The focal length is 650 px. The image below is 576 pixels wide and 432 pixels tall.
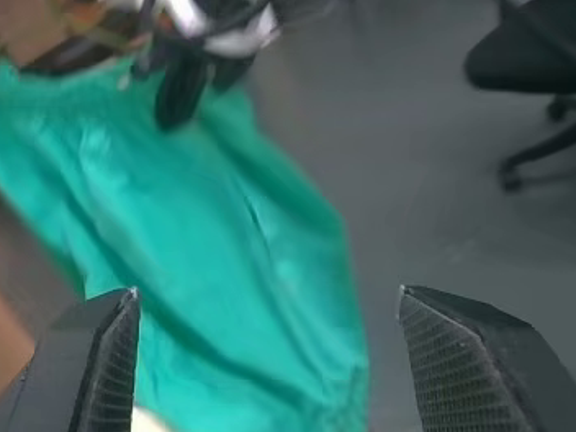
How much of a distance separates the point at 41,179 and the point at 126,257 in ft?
0.249

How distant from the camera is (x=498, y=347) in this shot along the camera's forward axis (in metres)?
0.079

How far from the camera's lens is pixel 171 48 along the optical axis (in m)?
0.374

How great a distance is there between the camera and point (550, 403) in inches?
2.78

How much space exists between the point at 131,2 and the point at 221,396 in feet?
0.861

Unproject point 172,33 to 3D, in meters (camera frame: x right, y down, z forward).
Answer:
(-0.067, -0.105, 0.370)

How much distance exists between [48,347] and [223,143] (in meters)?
0.357

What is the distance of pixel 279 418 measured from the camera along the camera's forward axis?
43.0 centimetres

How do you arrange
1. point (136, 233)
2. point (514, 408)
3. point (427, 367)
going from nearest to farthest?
1. point (514, 408)
2. point (427, 367)
3. point (136, 233)

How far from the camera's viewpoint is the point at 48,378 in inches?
2.77

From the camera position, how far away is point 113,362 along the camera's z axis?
7.9cm

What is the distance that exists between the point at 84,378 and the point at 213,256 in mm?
371

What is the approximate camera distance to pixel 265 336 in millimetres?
445

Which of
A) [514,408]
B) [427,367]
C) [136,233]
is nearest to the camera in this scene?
[514,408]

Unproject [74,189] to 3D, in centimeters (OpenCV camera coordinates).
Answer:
(-13.9, -1.8, 40.9)

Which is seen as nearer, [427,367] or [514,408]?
[514,408]

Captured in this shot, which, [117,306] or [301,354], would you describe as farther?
[301,354]

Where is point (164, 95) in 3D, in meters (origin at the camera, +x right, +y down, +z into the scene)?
(-0.076, -0.074, 0.395)

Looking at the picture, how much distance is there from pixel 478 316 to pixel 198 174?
35.6 centimetres

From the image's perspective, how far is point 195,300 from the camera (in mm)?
434

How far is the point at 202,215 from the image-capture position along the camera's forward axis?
43.7cm

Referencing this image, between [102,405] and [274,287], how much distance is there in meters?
0.377
